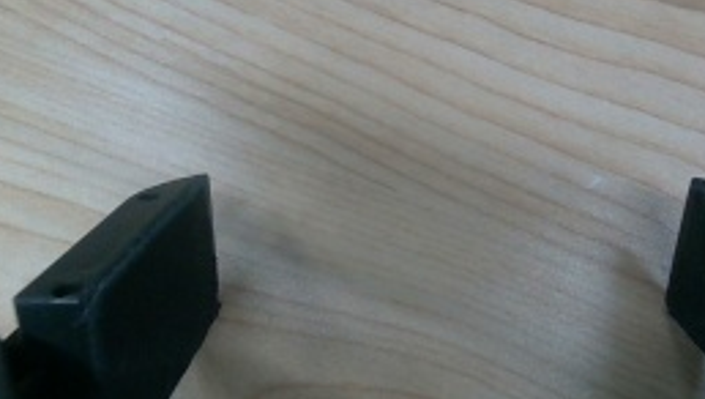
Give me the range from the camera to point (561,348).
Answer: 3.8 in.
Give me the range from the camera to point (684,168).
Answer: 4.3 in.
Give me the range from the camera to point (64,168).
Answer: 4.6 in.
Give me the range from the camera to point (225,373).
Answer: 3.9 in.
Give me the range from the camera to point (495,129).
Answer: 4.6 in.
Give me the range from the camera to point (567,291).
Answer: 4.0 in.
